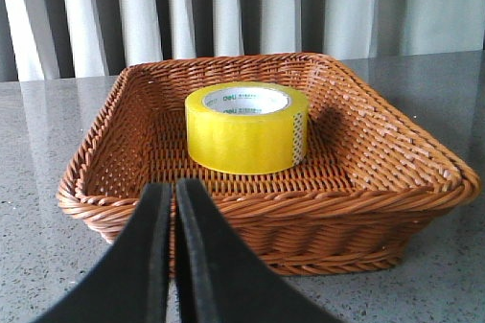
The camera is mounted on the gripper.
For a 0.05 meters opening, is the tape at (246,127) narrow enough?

No

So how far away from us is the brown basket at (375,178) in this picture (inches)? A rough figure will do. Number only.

14

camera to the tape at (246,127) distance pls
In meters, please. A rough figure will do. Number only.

0.38

